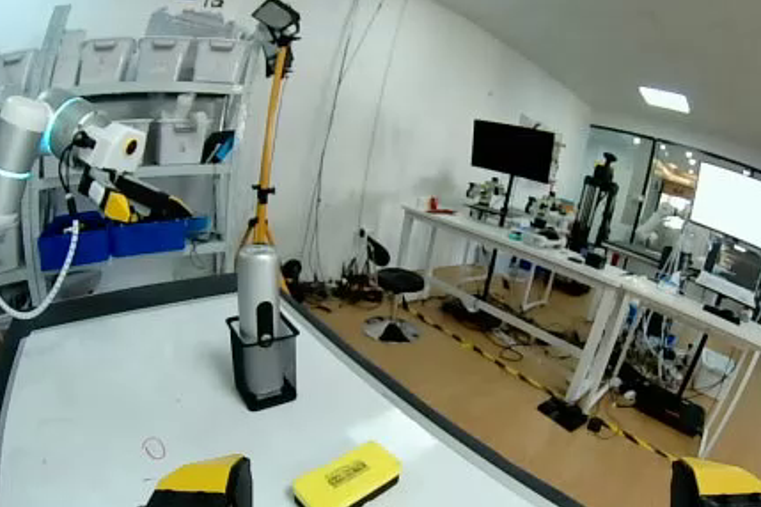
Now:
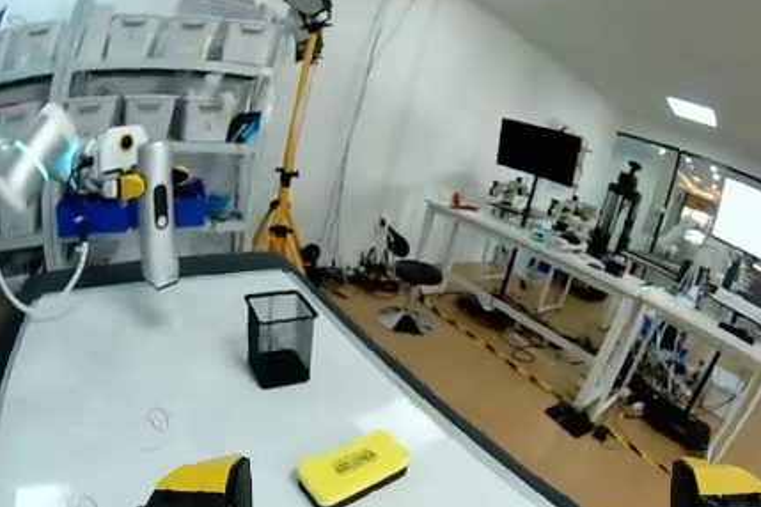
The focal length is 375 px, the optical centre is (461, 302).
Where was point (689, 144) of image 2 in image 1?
[663, 132]
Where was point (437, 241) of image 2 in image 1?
[416, 248]
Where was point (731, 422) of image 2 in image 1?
[724, 402]
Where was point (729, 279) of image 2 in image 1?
[711, 261]
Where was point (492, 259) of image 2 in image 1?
[473, 261]
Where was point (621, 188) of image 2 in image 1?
[598, 181]
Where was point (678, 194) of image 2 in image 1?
[655, 181]
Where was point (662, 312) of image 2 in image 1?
[646, 300]
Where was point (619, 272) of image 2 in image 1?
[600, 263]
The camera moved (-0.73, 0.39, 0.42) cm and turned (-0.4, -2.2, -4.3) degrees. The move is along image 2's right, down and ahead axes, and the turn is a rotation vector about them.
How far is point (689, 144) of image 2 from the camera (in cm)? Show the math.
In image 1: (663, 132)
Lens distortion: too large to triangulate
Depth ~ 449.9 cm
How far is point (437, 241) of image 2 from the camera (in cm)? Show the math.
In image 1: (416, 248)
Lens distortion: small
With the camera's turn undone = (416, 248) rotated by (0.4, 2.2, 4.3) degrees = (435, 243)
Parallax in x = 435 - 437 = -2 px, too small to triangulate
Depth ~ 343.8 cm
